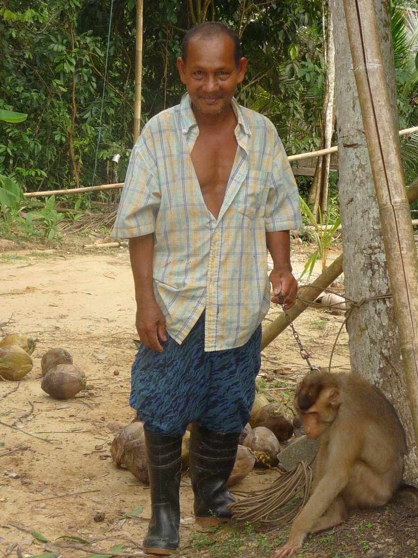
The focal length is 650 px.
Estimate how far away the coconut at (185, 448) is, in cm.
320.3
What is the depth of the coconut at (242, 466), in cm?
316.2
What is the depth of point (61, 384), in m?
4.043
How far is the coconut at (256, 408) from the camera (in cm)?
376.2
